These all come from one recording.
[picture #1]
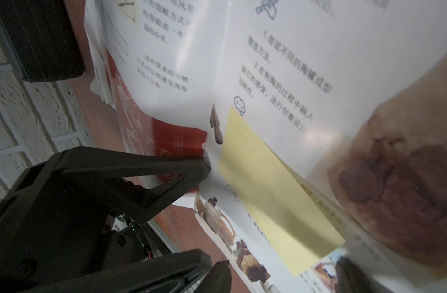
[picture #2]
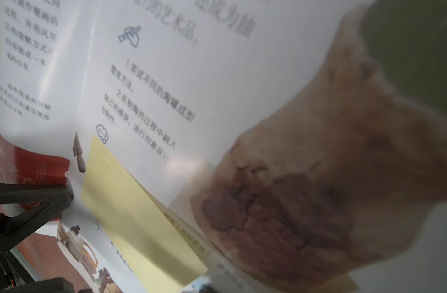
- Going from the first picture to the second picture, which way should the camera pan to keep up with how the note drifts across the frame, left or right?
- Left.
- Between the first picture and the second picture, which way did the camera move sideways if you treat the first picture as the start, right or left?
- Right.
